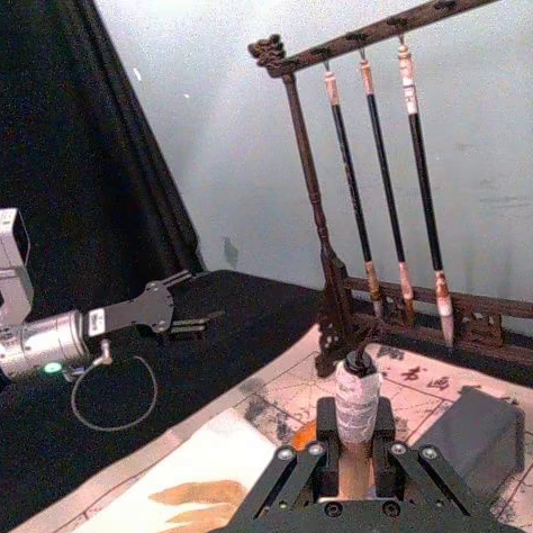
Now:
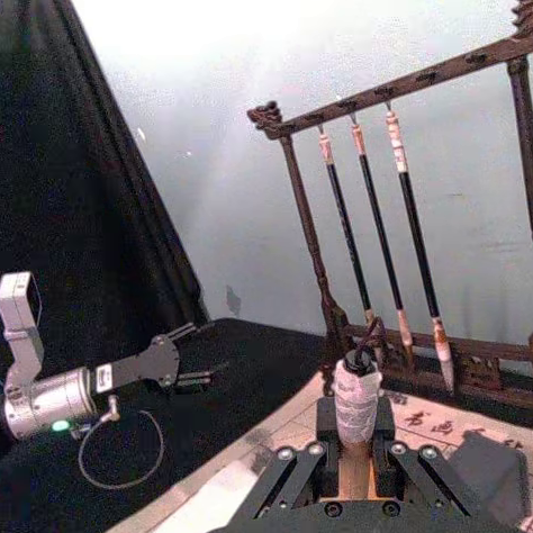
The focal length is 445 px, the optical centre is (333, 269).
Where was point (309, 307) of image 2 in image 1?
[308, 258]
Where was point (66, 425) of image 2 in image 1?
[59, 367]
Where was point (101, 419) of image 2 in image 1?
[94, 363]
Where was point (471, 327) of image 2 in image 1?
[475, 282]
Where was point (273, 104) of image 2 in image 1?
[277, 37]
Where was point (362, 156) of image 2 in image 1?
[370, 96]
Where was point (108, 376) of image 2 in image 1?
[101, 320]
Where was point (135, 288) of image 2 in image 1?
[130, 234]
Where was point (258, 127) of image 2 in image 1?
[259, 63]
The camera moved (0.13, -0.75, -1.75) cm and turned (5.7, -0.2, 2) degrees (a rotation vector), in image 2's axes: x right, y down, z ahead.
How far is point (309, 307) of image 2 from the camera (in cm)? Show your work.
In image 1: (308, 258)
Lens distortion: small
Corrected for the turn = (308, 258) rotated by (-5.7, 0.2, -2) degrees = (310, 303)
Parallax in y = 303 - 307 = -4 px, too small to triangulate
Depth by eye: about 80.1 cm
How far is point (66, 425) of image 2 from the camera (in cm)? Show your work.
In image 1: (59, 367)
Lens distortion: small
Corrected for the turn = (59, 367) rotated by (-5.7, 0.2, -2) degrees = (58, 424)
Parallax in x = 58 - 66 = -8 px, too small to triangulate
Depth by eye: about 46.8 cm
